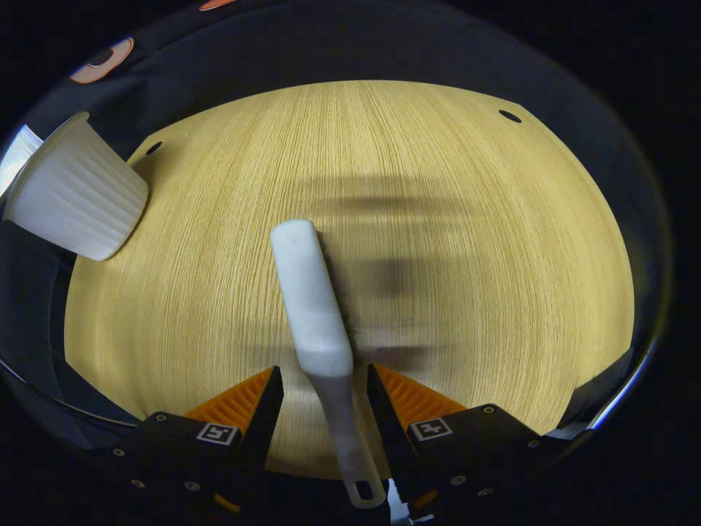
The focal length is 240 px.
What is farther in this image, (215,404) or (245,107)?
(245,107)

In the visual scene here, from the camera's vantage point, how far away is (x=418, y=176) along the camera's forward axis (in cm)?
24.2

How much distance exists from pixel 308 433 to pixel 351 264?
0.602 ft

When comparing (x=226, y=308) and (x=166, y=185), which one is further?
(x=166, y=185)

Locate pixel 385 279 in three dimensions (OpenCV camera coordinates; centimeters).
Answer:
(3.1, 1.6, 20.3)

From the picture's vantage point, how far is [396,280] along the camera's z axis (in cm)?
20.1

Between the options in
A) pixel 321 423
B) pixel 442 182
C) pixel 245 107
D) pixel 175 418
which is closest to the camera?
pixel 175 418

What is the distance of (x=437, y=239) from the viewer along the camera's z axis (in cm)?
21.2

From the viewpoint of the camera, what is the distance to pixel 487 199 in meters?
0.225

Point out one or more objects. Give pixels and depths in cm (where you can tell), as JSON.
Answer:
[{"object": "bin", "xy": [77, 197]}, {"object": "desktop", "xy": [467, 292], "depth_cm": 19.2}, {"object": "small broom", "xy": [311, 292], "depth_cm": 15.5}]

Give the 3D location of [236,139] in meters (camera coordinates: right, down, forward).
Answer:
(-0.179, -0.237, 0.303)

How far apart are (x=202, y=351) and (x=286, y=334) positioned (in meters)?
0.099

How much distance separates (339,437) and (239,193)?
0.304 metres

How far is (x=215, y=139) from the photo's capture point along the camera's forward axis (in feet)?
1.024

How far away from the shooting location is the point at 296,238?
0.553 ft

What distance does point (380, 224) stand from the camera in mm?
223

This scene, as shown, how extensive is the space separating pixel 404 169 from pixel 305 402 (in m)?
0.290

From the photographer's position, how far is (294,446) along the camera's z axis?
0.150 metres
